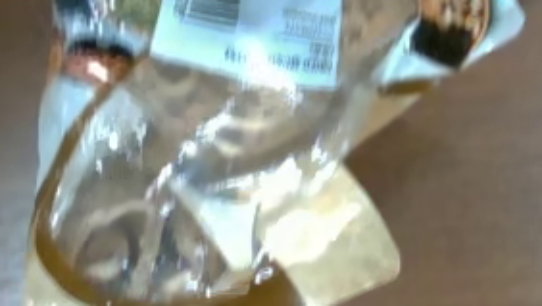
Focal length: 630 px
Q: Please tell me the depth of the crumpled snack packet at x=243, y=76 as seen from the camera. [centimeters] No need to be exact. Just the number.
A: 15
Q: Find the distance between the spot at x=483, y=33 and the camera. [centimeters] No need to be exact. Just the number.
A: 20
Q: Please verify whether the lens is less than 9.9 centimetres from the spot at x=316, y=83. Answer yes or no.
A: no
